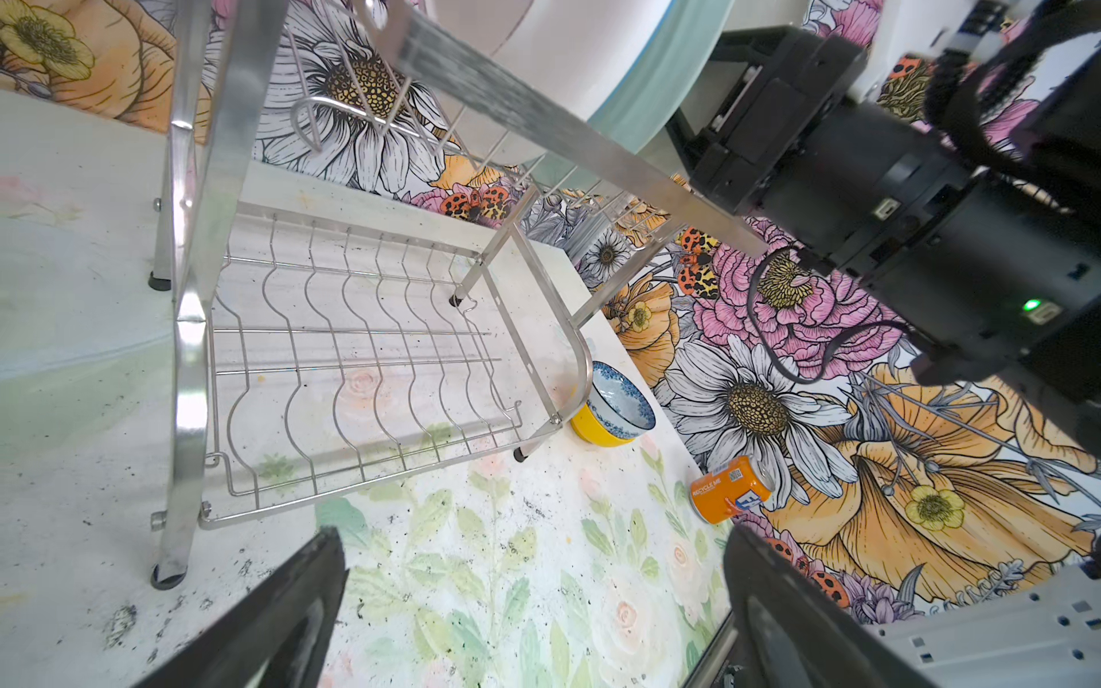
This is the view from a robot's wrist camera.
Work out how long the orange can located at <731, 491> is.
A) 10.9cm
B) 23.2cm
A)
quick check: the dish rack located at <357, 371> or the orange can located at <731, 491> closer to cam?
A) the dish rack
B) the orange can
A)
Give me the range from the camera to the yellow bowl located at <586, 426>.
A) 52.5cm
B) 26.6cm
A)
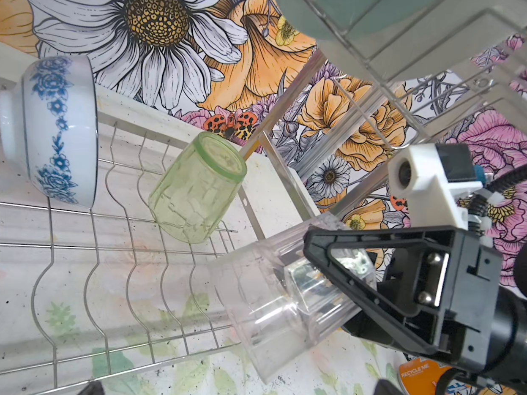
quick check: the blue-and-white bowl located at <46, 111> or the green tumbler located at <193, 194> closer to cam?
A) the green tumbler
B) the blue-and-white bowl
B)
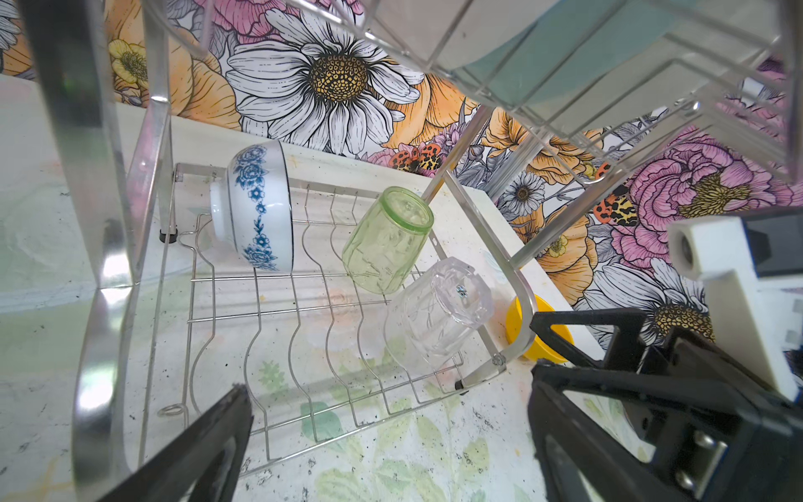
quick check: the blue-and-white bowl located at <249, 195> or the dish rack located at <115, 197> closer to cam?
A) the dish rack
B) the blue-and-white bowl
A)
